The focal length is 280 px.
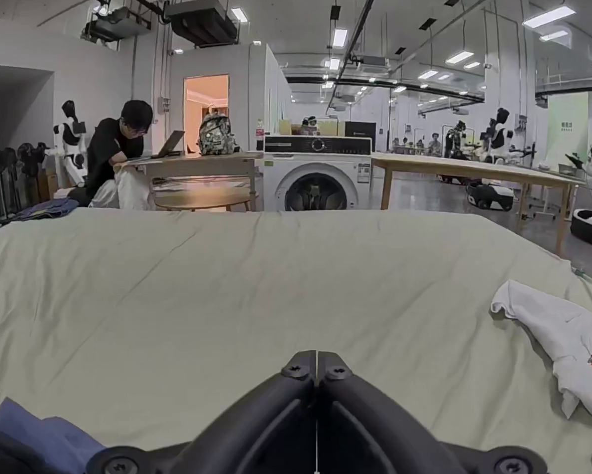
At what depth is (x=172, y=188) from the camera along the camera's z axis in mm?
1898

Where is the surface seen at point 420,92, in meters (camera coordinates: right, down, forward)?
(3.494, -4.100, 6.854)

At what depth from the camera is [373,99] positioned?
7.30m

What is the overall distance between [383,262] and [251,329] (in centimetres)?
33.5

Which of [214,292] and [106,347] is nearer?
[106,347]

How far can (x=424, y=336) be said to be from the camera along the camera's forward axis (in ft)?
1.19

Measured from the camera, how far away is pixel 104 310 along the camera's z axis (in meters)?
0.41

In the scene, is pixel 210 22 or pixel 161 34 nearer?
pixel 210 22

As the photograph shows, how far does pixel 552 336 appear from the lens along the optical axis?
0.886 feet

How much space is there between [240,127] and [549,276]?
260.84 inches

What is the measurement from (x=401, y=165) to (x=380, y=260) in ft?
3.56

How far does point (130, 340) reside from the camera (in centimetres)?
35.8

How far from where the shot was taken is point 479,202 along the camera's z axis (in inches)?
144.47

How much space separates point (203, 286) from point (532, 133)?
24.523 feet

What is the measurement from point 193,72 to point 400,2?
6041 mm

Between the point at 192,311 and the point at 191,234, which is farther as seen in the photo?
the point at 191,234

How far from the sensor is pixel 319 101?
7.74m

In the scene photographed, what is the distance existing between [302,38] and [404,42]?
10.417 ft

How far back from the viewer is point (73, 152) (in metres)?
3.03

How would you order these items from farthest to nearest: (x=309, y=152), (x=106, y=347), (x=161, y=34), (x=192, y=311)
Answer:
(x=161, y=34)
(x=309, y=152)
(x=192, y=311)
(x=106, y=347)

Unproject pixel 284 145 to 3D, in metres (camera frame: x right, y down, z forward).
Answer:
(-0.066, -0.494, 1.479)

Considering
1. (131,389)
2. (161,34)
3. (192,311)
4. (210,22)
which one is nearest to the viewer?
(131,389)

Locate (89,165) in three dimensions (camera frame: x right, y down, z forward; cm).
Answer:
(-142.8, -47.3, 158.2)
